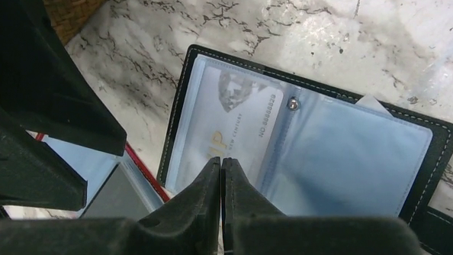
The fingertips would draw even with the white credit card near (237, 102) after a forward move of 0.042 m.
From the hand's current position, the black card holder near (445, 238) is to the right.
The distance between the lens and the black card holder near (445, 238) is 0.135 m.
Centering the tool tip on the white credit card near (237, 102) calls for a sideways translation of 0.007 m right.
